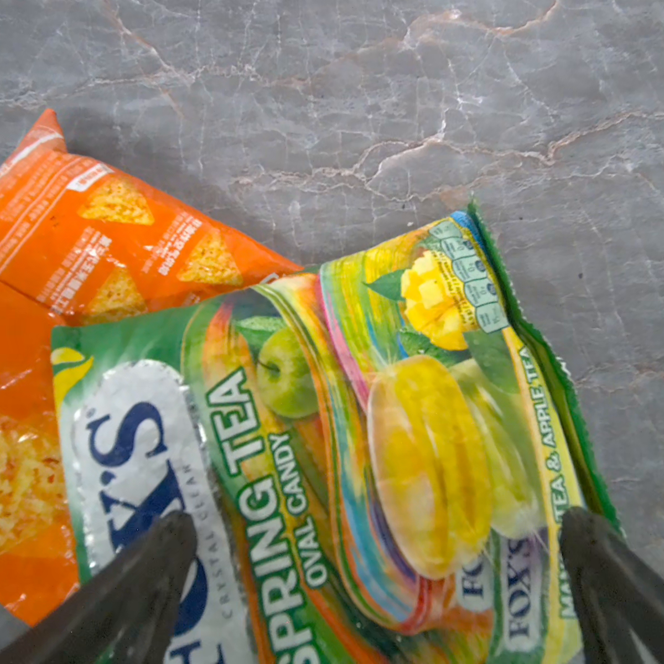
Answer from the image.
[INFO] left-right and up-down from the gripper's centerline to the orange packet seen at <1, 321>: 11.3 cm to the left, 3.5 cm up.
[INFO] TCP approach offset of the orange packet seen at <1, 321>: 4.2 cm.
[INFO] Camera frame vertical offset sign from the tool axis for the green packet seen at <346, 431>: Up.
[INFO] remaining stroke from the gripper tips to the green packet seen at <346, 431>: 1.6 cm.
